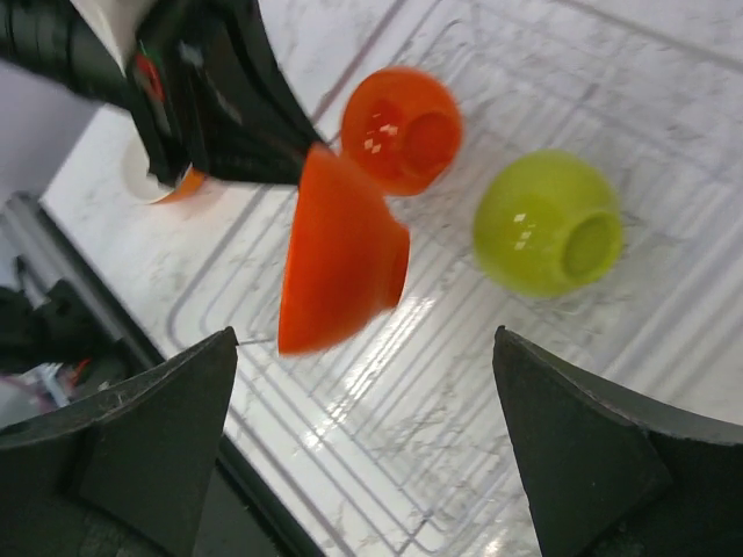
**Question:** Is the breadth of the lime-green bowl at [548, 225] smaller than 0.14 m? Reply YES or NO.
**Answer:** YES.

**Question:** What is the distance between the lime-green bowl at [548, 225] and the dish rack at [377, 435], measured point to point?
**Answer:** ~0.251 m.

